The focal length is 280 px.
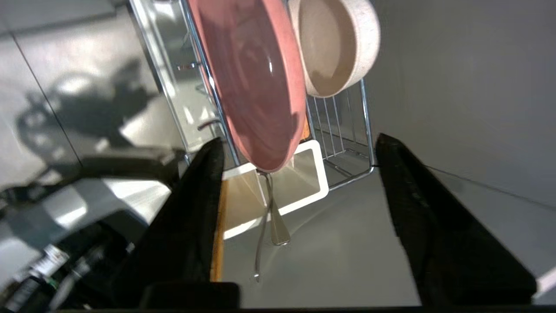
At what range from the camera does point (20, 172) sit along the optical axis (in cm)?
72.0

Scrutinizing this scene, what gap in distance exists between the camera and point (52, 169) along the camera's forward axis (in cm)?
74.5

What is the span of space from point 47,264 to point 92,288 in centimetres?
10.6

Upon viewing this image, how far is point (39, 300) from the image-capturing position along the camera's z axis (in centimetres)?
58.3

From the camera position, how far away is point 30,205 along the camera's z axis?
1.819 ft

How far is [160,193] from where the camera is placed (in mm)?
603

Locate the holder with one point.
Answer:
[319,173]

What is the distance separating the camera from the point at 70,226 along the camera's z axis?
1.859ft

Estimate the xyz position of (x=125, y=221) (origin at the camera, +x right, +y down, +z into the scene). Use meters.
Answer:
(-0.329, 0.132, 0.611)

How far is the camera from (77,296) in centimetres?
61.8

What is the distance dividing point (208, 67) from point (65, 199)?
1.561ft

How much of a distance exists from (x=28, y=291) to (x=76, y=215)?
0.597 ft

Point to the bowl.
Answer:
(334,47)

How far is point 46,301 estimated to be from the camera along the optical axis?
590 millimetres

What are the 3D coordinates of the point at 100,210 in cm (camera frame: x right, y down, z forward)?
(-36.3, 10.3, 58.0)

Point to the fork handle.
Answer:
[278, 225]

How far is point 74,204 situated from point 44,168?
0.896 ft
